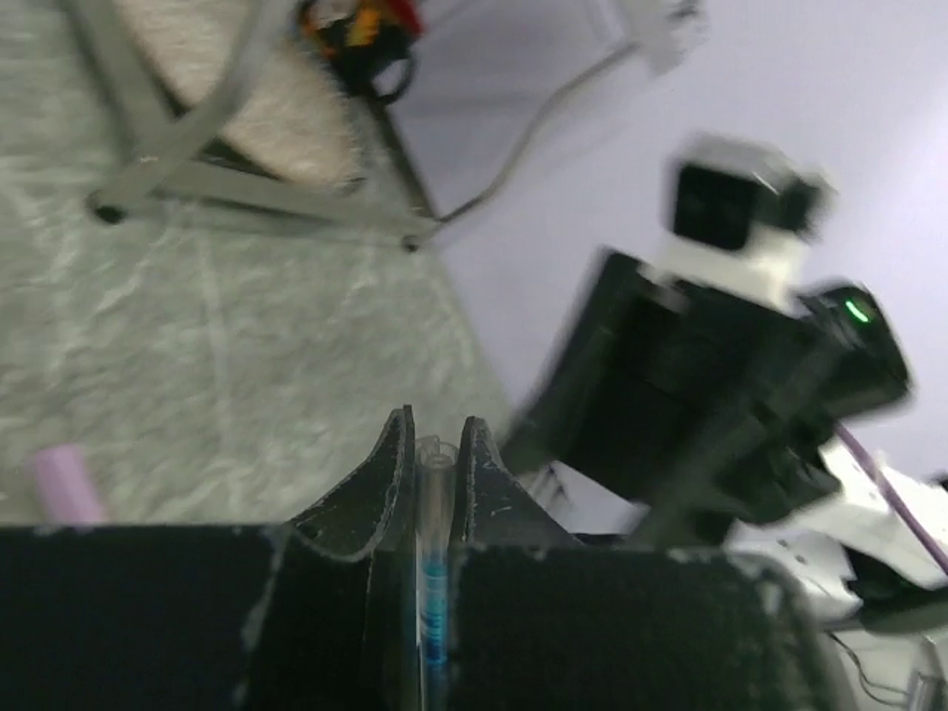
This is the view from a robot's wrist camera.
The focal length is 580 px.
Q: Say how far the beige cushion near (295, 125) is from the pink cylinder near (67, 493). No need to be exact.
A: roughly 38 centimeters
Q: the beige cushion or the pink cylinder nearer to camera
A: The pink cylinder is closer to the camera.
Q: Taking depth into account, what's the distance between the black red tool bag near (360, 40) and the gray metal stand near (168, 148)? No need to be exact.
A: 34 centimeters or so.
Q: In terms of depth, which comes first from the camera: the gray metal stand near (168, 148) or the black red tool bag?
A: The gray metal stand is nearer.
